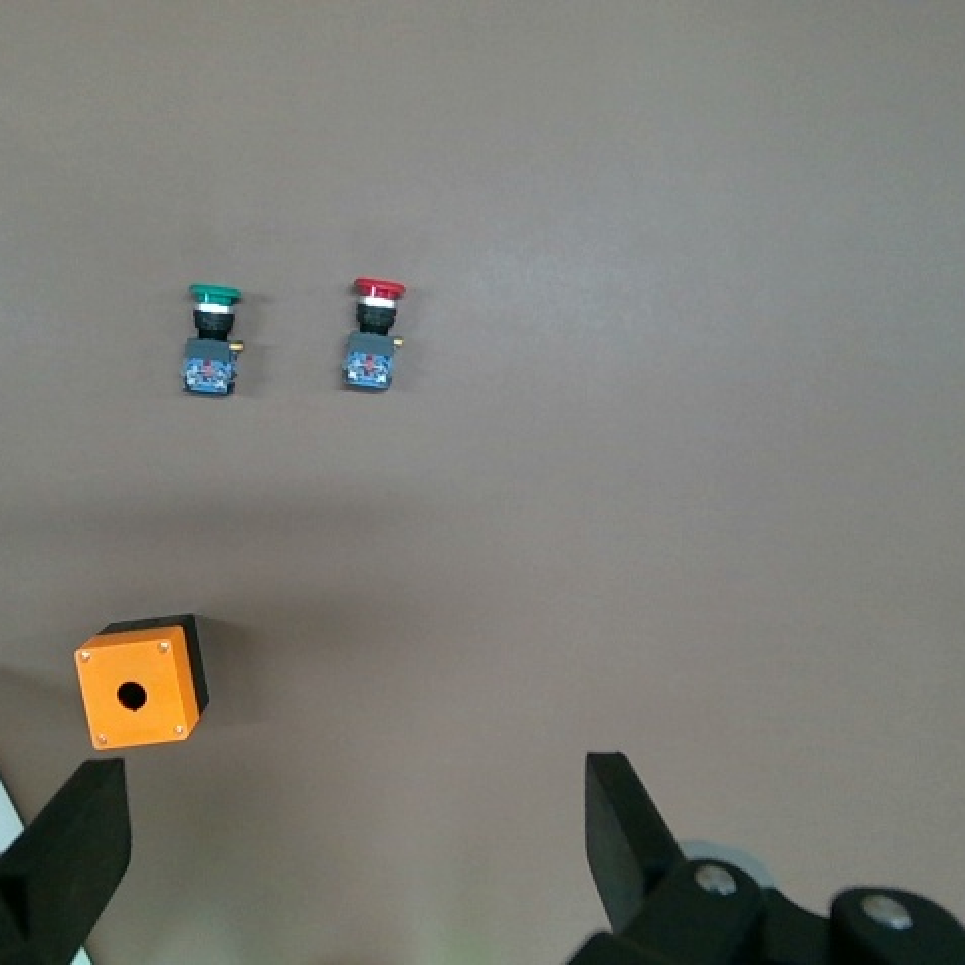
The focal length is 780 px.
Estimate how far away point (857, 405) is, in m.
0.597
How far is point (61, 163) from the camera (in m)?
0.573
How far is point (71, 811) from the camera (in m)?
0.128
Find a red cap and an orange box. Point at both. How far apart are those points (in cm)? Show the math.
Red cap: pixel (370, 286), depth ≈ 56.3 cm
Orange box: pixel (143, 682), depth ≈ 56.7 cm
Offset in the image plane ≈ 33.3 cm
Depth offset = 56.7 - 56.3 = 0.4 cm
Total distance = sqrt(offset in the image plane^2 + depth offset^2) = sqrt(33.3^2 + 0.4^2) = 33.3 cm
